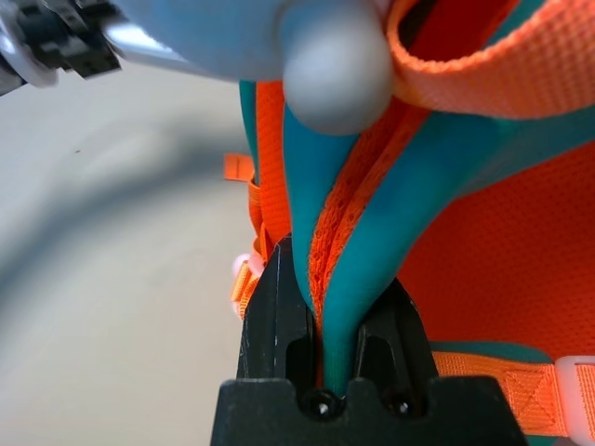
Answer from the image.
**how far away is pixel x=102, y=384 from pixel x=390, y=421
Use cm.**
About 24.7 centimeters.

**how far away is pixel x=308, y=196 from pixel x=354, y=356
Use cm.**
About 3.8 centimeters.

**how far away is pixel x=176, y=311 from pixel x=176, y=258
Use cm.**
About 5.3 centimeters.

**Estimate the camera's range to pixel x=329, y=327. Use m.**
About 0.081 meters.

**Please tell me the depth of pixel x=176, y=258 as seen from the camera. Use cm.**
About 31.3 centimeters.

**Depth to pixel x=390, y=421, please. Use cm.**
About 5.9 centimeters.

